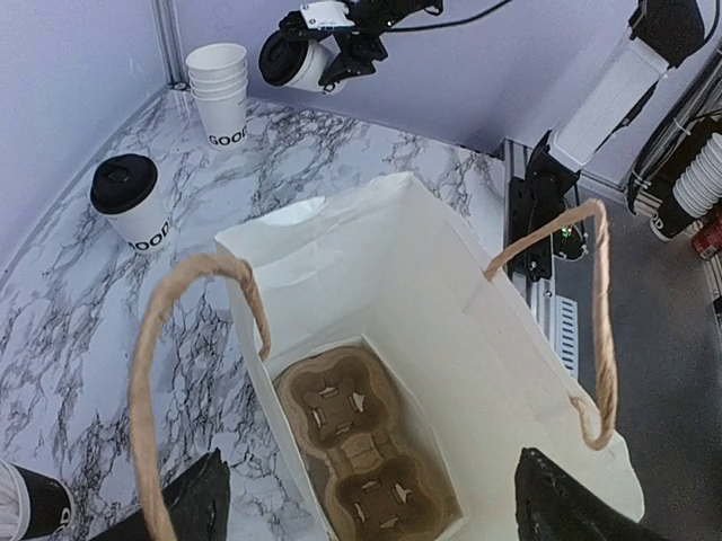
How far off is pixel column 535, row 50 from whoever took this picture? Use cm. Approximately 51.8 cm.
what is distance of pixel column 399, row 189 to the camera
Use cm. Estimated at 20.4 cm.
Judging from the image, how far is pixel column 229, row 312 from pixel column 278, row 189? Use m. Close to 0.204 m.
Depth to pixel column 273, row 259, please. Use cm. Depth: 19.5 cm.
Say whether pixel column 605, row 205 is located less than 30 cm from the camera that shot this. no
